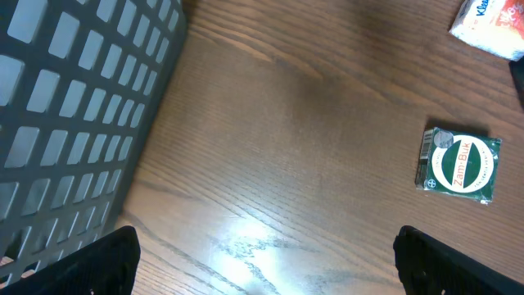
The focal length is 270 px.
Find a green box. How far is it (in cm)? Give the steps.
Pixel: (459, 155)
Endpoints: (453, 195), (463, 134)
Apparent size = √((463 - 453)² + (195 - 134)²) = 62 px
Real size ≈ 6.1 cm
Depth = focal length · real size / apparent size = 270 · 6.1 / 62 = 26.6 cm
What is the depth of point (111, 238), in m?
0.080
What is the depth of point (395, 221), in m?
0.284
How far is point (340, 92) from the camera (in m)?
0.299
